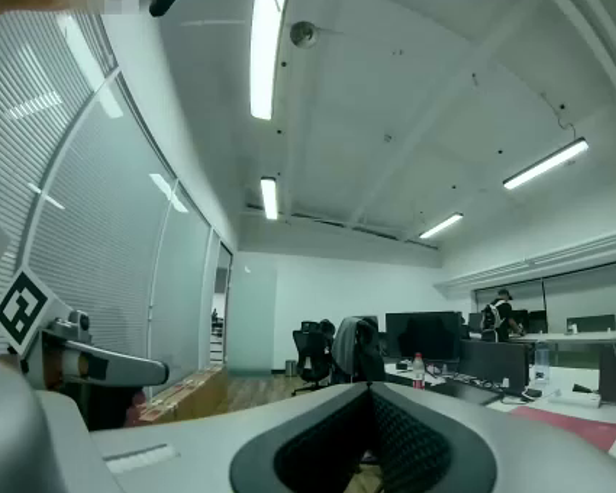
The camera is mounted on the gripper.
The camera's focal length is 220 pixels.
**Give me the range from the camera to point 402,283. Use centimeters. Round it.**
about 480 centimeters

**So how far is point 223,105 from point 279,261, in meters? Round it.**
about 3.00 meters

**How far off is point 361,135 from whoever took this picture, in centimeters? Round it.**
about 285 centimeters

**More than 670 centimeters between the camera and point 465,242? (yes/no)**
no

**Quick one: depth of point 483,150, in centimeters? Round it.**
about 231 centimeters

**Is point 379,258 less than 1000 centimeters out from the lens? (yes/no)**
yes

